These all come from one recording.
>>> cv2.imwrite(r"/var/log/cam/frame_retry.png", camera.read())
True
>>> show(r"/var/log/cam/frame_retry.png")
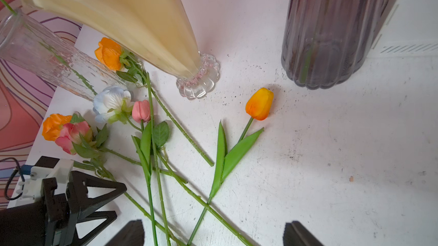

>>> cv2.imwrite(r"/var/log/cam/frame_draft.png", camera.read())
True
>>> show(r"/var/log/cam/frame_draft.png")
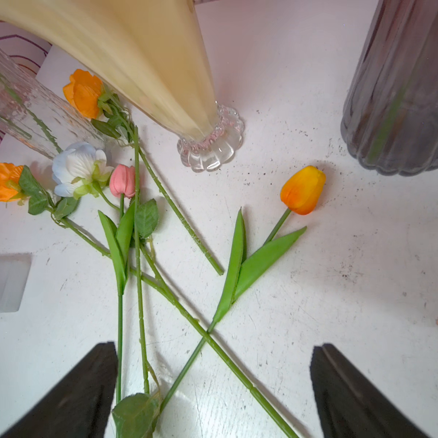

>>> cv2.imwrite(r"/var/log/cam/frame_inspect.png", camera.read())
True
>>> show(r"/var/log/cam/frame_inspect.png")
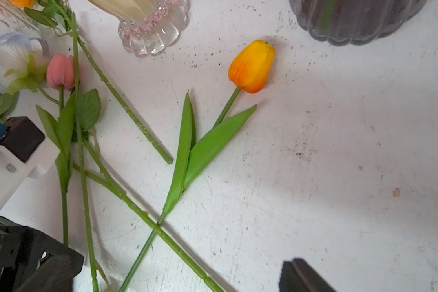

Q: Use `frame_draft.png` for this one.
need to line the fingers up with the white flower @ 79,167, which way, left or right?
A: left
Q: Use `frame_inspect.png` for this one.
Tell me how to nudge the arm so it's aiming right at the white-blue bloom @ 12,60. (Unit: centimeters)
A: left 21 centimeters, up 1 centimeter
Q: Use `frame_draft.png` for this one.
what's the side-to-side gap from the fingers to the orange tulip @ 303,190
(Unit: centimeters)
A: right 8 centimeters
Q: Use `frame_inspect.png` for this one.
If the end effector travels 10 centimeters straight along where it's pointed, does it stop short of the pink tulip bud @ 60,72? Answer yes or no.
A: yes
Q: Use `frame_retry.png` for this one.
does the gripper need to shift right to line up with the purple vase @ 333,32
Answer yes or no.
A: yes
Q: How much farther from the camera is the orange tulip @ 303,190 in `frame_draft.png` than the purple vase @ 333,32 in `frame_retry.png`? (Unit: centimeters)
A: 6 centimeters
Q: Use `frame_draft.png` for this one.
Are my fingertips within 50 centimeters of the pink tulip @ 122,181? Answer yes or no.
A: yes
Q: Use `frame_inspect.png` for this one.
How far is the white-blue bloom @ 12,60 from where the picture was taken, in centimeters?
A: ~33 centimeters
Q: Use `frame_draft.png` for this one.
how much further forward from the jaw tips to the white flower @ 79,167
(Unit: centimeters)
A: ~26 centimeters
